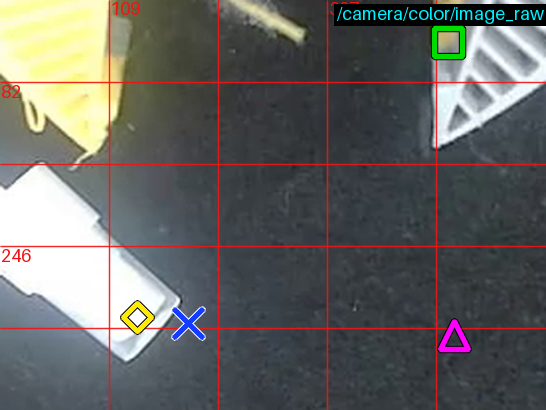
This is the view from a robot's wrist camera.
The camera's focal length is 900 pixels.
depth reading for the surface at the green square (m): 0.123
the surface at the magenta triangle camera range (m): 0.180
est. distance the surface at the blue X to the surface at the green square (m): 0.101
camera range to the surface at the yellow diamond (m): 0.193
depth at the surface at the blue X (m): 0.201
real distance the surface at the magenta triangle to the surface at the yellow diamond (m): 0.067
